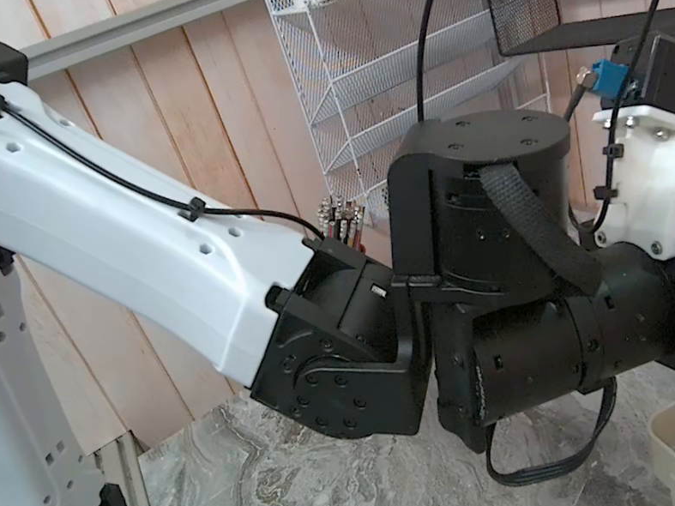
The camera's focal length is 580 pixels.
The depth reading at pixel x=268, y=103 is 79.9 centimeters.
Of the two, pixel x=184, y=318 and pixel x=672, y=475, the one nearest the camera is pixel x=184, y=318.
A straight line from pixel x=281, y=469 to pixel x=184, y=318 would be 40.1 centimeters long.
